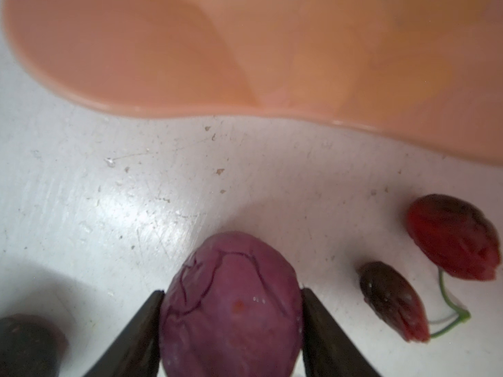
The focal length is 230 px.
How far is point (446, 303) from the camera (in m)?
0.11
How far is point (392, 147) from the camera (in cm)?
10.8
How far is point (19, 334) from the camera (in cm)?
11.1
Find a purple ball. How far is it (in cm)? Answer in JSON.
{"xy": [232, 323], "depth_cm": 7.0}
